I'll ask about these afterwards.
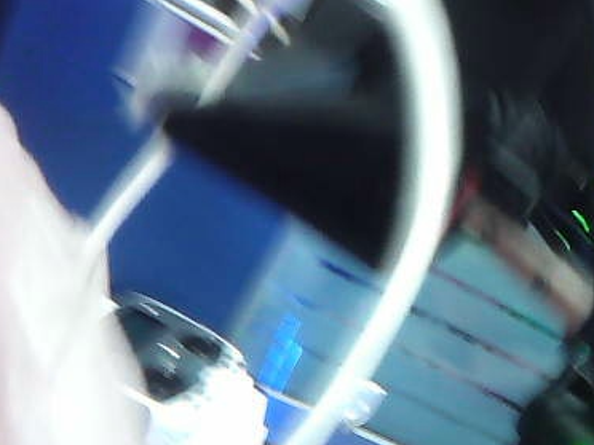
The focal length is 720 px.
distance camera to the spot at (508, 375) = 35.0 in.
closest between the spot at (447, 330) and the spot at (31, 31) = The spot at (31, 31).
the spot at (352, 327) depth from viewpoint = 35.2 in.
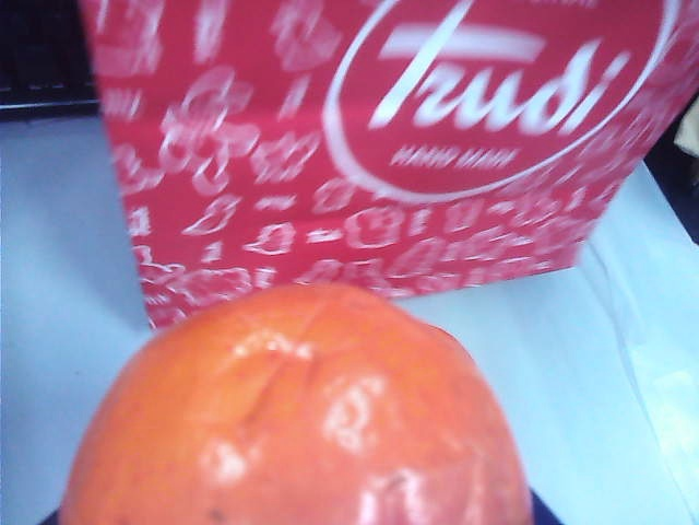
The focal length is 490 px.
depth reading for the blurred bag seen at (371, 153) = 6.8 in.
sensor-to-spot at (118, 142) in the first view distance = 31.1 in.
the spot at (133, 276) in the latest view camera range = 9.9 in.
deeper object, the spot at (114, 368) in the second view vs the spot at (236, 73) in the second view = The spot at (114, 368) in the second view.
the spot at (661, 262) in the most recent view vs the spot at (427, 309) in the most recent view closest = The spot at (427, 309) in the most recent view.
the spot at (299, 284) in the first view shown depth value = 34.6 in.
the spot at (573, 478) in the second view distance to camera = 11.3 in.
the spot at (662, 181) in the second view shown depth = 16.0 in.
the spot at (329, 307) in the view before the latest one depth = 35.0 in.
